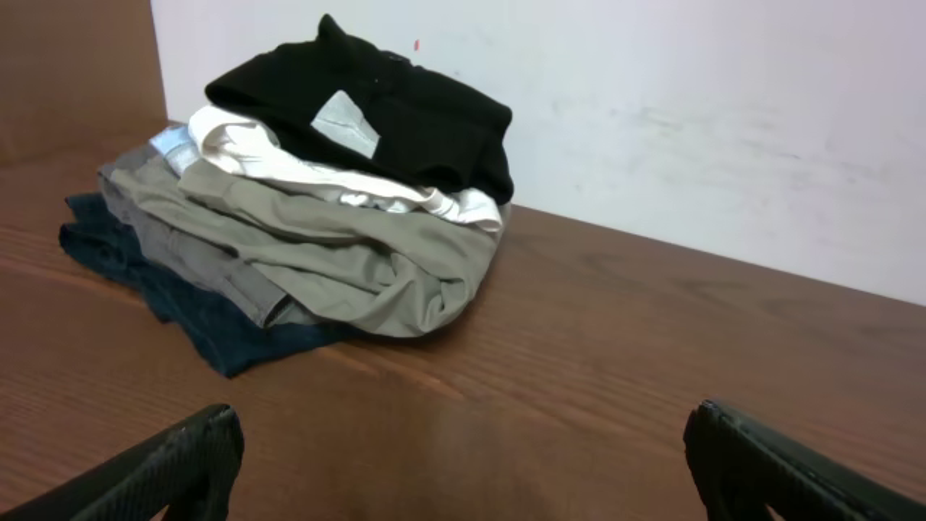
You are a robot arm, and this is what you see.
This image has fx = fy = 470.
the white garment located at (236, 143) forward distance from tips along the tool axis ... 27.3 centimeters
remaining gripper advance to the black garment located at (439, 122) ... 33.1 centimeters
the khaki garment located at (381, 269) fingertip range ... 22.3 centimeters
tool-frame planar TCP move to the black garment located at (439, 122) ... 2.3 centimeters left, then 0.4 centimeters up
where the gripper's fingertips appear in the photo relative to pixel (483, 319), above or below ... below
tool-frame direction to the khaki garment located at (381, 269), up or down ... down
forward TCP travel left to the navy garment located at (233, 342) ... 18.0 centimeters
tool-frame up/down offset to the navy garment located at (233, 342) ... 11.0 centimeters down
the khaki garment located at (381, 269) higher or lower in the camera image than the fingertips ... higher
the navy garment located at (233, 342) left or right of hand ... left
